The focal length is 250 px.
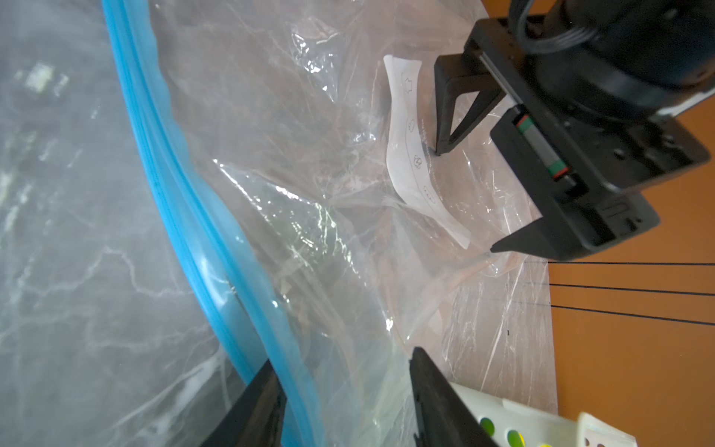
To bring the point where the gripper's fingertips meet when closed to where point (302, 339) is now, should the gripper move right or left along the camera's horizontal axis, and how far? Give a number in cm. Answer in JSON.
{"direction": "left", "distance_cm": 2.3}

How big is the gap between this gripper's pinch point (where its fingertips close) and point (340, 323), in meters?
0.039

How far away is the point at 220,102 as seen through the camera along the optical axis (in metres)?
0.105

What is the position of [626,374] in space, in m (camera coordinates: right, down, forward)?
(0.412, 0.217, 0.372)

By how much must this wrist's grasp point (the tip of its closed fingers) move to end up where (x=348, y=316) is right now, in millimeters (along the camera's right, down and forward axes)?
(-2, 0, 42)

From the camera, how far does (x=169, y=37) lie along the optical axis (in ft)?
0.312

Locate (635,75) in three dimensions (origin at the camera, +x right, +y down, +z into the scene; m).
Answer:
(0.101, -0.047, 0.088)

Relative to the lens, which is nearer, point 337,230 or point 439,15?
point 337,230

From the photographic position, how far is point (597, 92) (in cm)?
9.6

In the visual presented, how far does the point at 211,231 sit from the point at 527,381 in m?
0.402

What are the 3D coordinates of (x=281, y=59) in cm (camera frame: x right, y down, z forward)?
(-3.5, -7.5, 12.7)

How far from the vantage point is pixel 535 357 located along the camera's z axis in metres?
0.346

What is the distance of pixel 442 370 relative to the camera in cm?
19.2

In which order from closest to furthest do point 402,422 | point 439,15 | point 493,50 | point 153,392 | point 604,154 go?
point 153,392 < point 604,154 < point 493,50 < point 402,422 < point 439,15

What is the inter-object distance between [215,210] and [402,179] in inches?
5.02

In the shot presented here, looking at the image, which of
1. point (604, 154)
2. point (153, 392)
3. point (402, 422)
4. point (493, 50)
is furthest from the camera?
point (402, 422)

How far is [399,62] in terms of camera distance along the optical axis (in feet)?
0.647

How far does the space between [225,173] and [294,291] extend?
57mm

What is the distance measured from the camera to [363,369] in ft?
0.461

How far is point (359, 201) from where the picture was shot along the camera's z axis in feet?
0.500

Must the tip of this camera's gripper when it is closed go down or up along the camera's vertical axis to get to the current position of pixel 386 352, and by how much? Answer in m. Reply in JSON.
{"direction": "down", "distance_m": 0.026}

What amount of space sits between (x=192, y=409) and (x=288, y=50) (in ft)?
0.498

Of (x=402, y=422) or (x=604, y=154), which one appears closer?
(x=604, y=154)

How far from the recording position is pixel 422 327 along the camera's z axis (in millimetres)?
180

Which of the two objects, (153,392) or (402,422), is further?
(402,422)

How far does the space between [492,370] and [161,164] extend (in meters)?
0.310

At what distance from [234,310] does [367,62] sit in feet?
0.536
